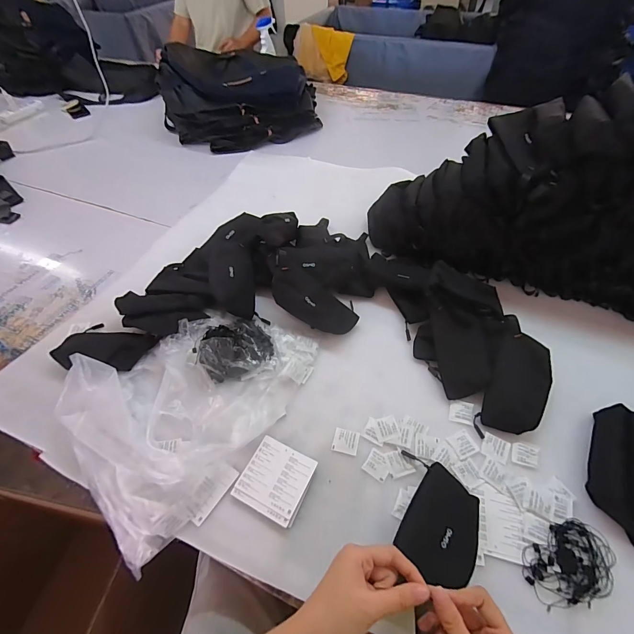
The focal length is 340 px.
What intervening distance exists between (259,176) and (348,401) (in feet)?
2.782

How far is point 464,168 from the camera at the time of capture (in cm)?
75.2

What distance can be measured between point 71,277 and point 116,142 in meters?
0.812

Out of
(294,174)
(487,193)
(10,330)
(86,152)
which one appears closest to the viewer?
(487,193)

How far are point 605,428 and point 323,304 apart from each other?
0.527 m

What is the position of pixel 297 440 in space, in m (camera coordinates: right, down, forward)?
(-0.034, 0.210, 0.582)

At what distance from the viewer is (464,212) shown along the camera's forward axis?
729mm

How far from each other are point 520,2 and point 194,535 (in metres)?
2.822

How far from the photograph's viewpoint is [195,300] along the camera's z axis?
72.8cm

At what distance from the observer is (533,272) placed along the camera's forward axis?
2.502ft

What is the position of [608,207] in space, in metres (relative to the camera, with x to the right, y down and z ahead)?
(0.504, -0.189, 0.592)

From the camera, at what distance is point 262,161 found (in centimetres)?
120.7

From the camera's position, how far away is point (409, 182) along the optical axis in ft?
2.826

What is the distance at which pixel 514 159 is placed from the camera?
63.6 centimetres

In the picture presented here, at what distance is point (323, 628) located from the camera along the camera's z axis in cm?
30.2

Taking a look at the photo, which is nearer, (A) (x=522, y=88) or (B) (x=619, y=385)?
(B) (x=619, y=385)

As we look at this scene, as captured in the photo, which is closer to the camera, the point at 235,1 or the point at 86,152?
the point at 86,152

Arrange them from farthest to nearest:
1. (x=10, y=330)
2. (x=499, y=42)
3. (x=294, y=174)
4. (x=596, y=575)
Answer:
(x=499, y=42), (x=294, y=174), (x=10, y=330), (x=596, y=575)

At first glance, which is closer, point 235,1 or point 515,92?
point 235,1

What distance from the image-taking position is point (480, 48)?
6.738 ft

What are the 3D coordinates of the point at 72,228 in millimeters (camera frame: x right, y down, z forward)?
(-730, -264, 1024)

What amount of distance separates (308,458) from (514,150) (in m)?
0.680

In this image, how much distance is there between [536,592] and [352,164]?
1.133 metres
